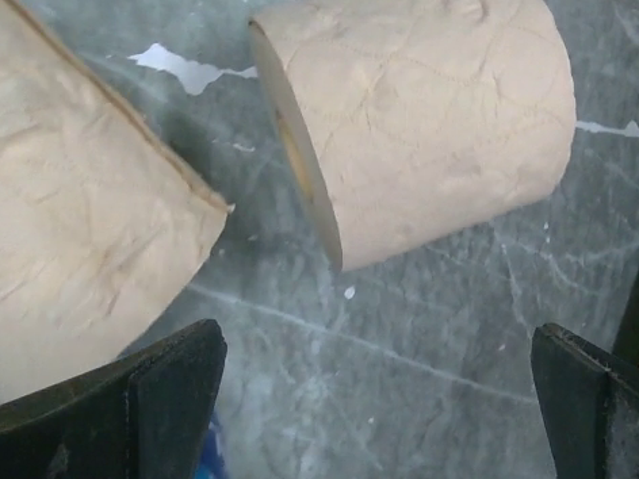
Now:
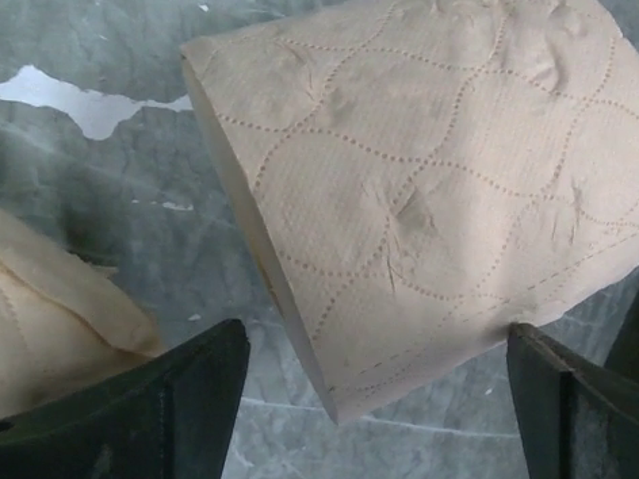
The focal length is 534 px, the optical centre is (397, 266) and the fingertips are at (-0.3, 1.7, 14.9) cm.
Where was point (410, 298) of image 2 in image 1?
[382, 139]
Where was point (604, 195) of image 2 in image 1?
[518, 85]
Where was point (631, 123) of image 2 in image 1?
[535, 40]
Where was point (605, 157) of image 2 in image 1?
[517, 59]
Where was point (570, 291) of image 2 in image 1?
[508, 164]
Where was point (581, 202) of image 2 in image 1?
[501, 87]
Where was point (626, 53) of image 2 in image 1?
out of view
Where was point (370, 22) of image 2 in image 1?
out of view
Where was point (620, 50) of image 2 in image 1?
out of view
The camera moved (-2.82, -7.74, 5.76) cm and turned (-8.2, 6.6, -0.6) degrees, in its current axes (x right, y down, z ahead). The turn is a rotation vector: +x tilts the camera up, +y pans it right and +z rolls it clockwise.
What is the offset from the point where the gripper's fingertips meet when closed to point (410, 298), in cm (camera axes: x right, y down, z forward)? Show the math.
Match in image 1: (382, 139)
Lens distortion: small
Corrected for the turn = (382, 139) rotated by (8.2, -6.6, 0.6) degrees = (320, 52)
Parallax in y = 52 - 298 = -246 px
Pixels from centre = 52 - 266 = -214 px
Depth = (focal length * move down - pixels from centre * move ahead) / parallax = (534 * (-7.74) - (-214) * 5.76) / (-246) = (-4133.16 - (-1232.64)) / (-246) = -2900.52 / (-246) = 11.8 cm
Right of the camera = (x - centre x) * depth / focal length = (410 - 397) * 11.8 / 534 = 0.3 cm
Down from the camera = (y - centre y) * depth / focal length = (298 - 266) * 11.8 / 534 = 0.7 cm
Offset = (right, down, depth) - fingertips = (0.3, 0.7, 11.8) - (-0.3, 1.7, 14.9) = (0.6, -1.0, -3.1) cm
Between the fingers? no
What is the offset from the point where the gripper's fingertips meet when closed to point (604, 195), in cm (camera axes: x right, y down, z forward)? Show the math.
Match in image 1: (518, 85)
Lens distortion: small
Corrected for the turn = (518, 85) rotated by (8.2, -6.6, 0.6) degrees = (462, 1)
Parallax in y = 1 - 195 = -194 px
Pixels from centre = 1 - 266 = -265 px
Depth = (focal length * move down - pixels from centre * move ahead) / parallax = (534 * (-7.74) - (-265) * 5.76) / (-194) = (-4133.16 - (-1526.4)) / (-194) = -2606.76 / (-194) = 13.4 cm
Right of the camera = (x - centre x) * depth / focal length = (604 - 397) * 13.4 / 534 = 5.2 cm
Down from the camera = (y - centre y) * depth / focal length = (195 - 266) * 13.4 / 534 = -1.8 cm
Offset = (right, down, depth) - fingertips = (5.2, -1.8, 13.4) - (-0.3, 1.7, 14.9) = (5.5, -3.5, -1.5) cm
Between the fingers? no
